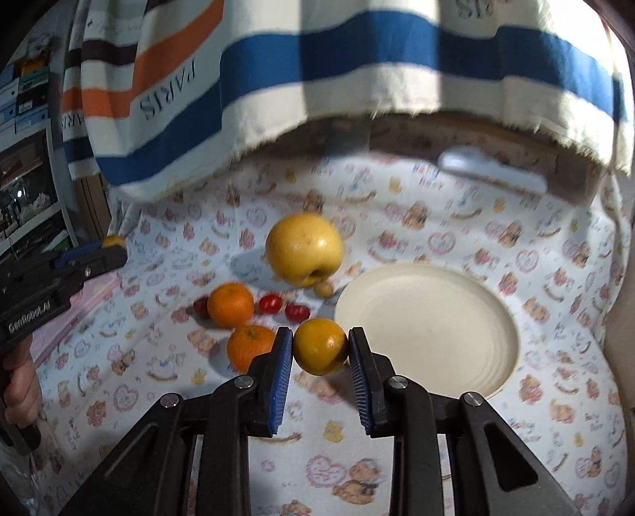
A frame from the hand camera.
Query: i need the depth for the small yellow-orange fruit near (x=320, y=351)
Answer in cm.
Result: I'd estimate 10.8 cm.
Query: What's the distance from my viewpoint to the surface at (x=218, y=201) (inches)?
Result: It's about 15.0 in away.
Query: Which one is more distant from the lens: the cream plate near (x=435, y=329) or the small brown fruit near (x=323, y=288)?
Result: That would be the small brown fruit.
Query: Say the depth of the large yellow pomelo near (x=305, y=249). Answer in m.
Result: About 0.262 m from the camera.
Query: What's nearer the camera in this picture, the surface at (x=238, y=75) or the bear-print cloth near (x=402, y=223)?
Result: The surface at (x=238, y=75) sits closer.
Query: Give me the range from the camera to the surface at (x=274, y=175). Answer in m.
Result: 0.322 m or so.
